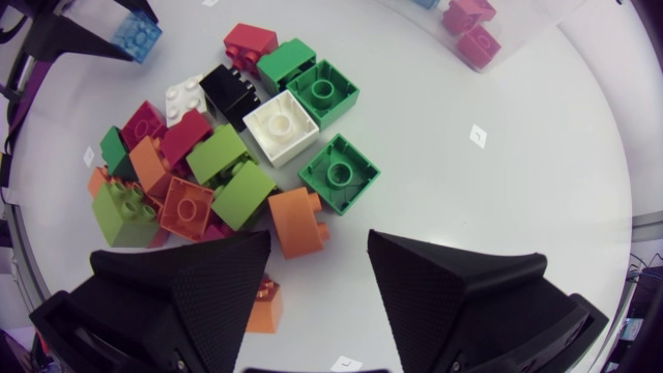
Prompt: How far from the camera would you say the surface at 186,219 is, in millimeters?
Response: roughly 116 mm

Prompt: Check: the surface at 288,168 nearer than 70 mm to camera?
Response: no

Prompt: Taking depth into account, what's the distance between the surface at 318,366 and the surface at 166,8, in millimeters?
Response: roughly 372 mm

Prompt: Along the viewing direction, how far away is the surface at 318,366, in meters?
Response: roughly 0.120 m

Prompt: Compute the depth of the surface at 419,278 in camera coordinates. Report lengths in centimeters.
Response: roughly 6.5 cm

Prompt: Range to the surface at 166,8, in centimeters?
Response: roughly 17.6 cm

